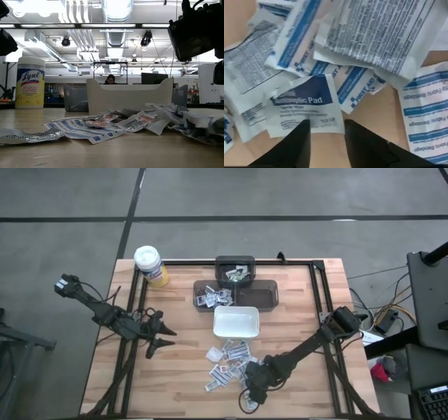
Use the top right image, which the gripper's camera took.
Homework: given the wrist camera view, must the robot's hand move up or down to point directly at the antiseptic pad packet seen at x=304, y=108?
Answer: Looks like up.
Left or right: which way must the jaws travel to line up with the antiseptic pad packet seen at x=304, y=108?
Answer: From what I can see, left.
